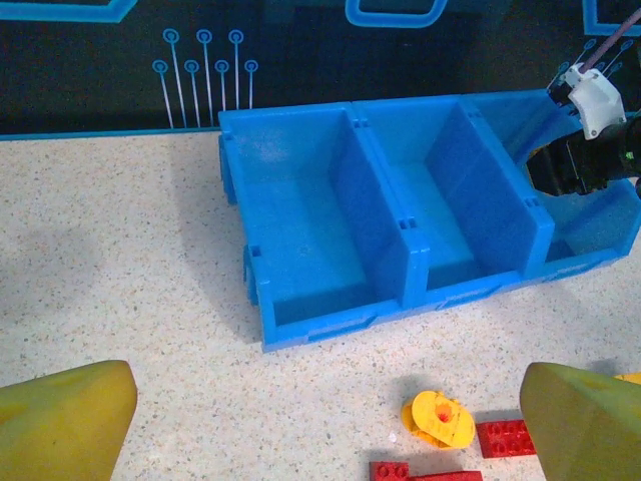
(1) Is the target, the blue tray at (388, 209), left or right of where the fingers are? Answer in a sentence.
Solution: Relative to my fingers, the blue tray is on my right.
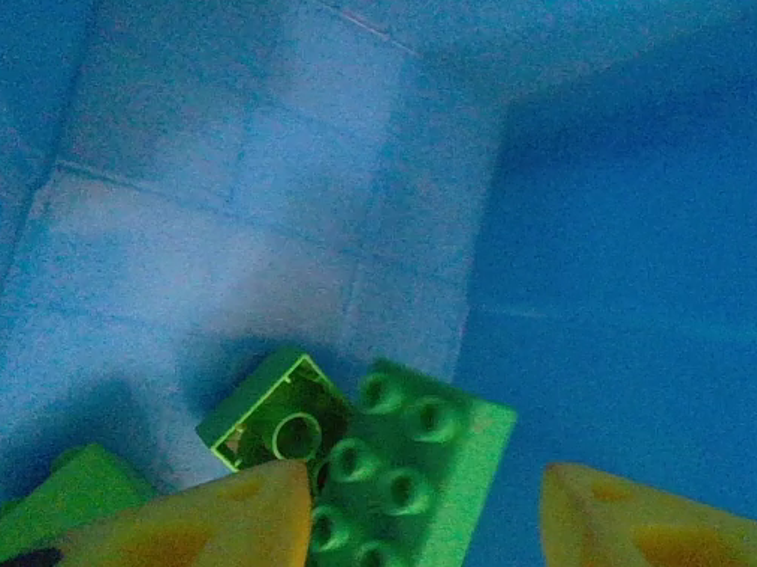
(2) Is the target, the green brick at (286, 413), left or right of where the fingers are? Answer in a sentence.
Solution: Relative to my fingers, the green brick at (286, 413) is on my left.
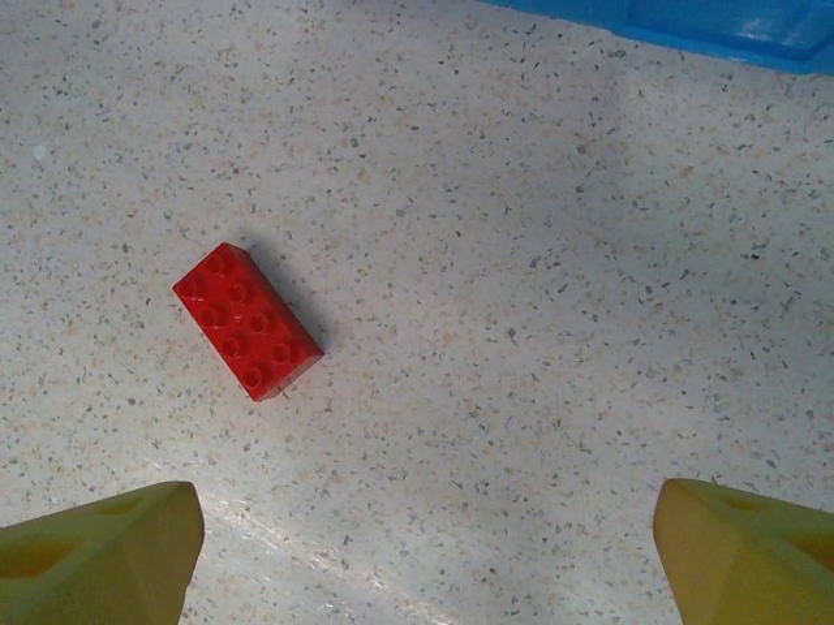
(3) Is the target, the blue tray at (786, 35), left or right of where the fingers are? Answer in a sentence.
Solution: Relative to my fingers, the blue tray is on my right.
